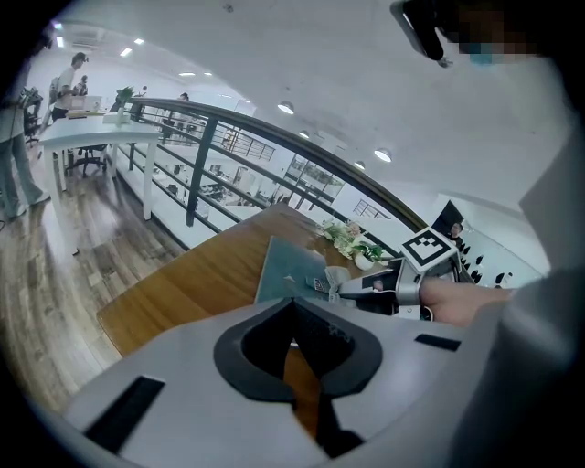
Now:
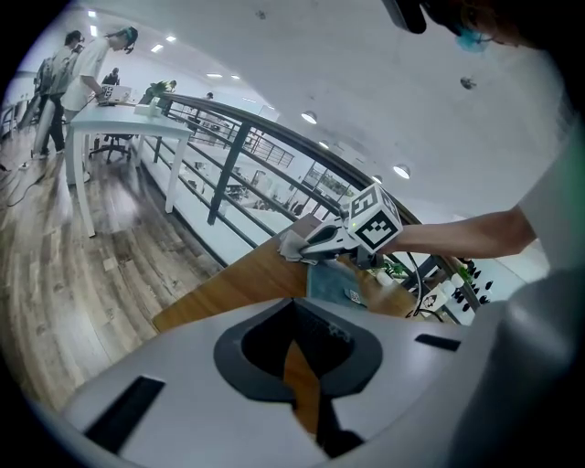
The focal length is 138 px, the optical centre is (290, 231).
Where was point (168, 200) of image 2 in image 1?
[145, 207]
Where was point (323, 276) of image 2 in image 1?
[281, 264]
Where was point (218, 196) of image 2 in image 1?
[193, 195]
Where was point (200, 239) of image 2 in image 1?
[180, 242]
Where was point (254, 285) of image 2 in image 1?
[195, 279]
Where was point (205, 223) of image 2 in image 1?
[184, 225]
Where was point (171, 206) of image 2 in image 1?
[149, 212]
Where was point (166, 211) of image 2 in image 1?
[145, 218]
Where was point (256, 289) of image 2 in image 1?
[196, 282]
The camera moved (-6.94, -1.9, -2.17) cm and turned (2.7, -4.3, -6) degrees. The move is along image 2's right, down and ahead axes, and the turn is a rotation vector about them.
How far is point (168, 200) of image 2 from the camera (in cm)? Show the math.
In image 1: (145, 207)
Lens distortion: too large to triangulate
Depth by eye ~ 96.0 cm
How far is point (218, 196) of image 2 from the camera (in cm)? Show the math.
In image 1: (193, 195)
Lens distortion: too large to triangulate
Depth by eye ~ 95.6 cm
